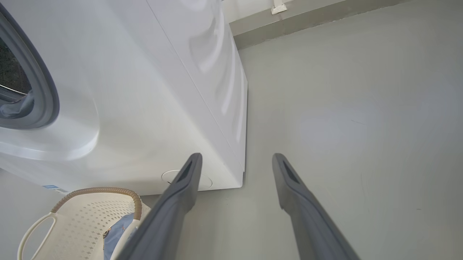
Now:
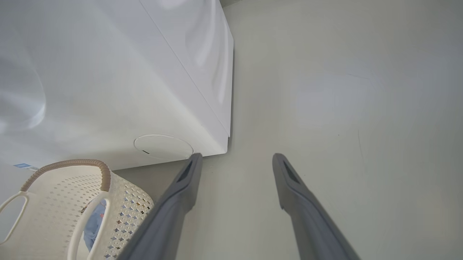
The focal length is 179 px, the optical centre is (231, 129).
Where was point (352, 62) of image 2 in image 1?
[354, 110]
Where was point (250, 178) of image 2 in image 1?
[262, 212]
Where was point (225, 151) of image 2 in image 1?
[240, 185]
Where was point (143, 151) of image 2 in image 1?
[167, 182]
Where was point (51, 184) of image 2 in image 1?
[78, 206]
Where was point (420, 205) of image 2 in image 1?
[415, 246]
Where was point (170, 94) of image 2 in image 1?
[204, 142]
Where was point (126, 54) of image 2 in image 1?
[177, 116]
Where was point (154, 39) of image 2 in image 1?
[196, 101]
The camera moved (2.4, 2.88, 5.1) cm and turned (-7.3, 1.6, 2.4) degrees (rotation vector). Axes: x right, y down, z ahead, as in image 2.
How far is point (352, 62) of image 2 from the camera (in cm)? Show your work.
Match in image 1: (354, 110)
Lens distortion: small
Corrected for the turn = (354, 110) rotated by (7.3, -1.6, -2.4) degrees = (348, 82)
Shift in y = 82 − 62 = 20 px
Pixels from centre = 82 − 129 = -47 px
Depth = (focal length × move down − pixels from centre × move ahead) ÷ shift = (179 × 2.88 − (-47) × 5.1) ÷ 20 = (515.52 − (-239.7)) ÷ 20 = 755.22 ÷ 20 = 37.8 cm
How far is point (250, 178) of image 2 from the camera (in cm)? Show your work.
Match in image 1: (262, 212)
Lens distortion: small
Corrected for the turn = (262, 212) rotated by (7.3, -1.6, -2.4) degrees = (258, 184)
Shift in x = 258 − 250 = 8 px, too small to triangulate
Depth ≈ 31.7 cm
